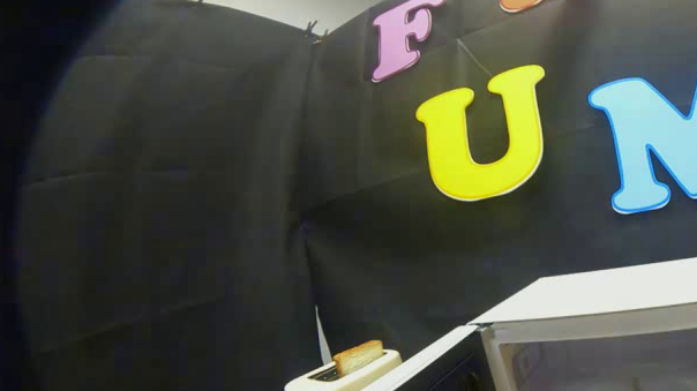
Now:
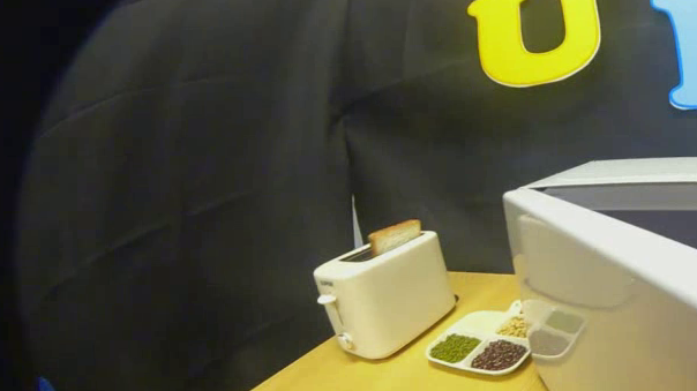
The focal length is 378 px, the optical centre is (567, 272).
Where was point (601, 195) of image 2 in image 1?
[546, 327]
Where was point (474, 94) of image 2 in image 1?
[427, 206]
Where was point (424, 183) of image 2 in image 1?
[383, 296]
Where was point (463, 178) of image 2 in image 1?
[421, 291]
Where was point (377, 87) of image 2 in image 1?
[334, 194]
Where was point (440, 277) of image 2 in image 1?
out of view
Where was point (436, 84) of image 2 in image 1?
[390, 195]
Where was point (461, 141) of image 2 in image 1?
[416, 253]
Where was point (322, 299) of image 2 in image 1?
out of view
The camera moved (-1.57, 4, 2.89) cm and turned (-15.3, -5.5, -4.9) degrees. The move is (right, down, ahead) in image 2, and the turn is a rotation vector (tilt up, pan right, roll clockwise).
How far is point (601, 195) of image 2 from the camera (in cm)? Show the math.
Match in image 1: (546, 327)
Lens distortion: too large to triangulate
Estimated depth ~ 31.1 cm
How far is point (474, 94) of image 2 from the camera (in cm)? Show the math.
Match in image 1: (427, 206)
Lens distortion: too large to triangulate
Estimated depth ~ 71.4 cm
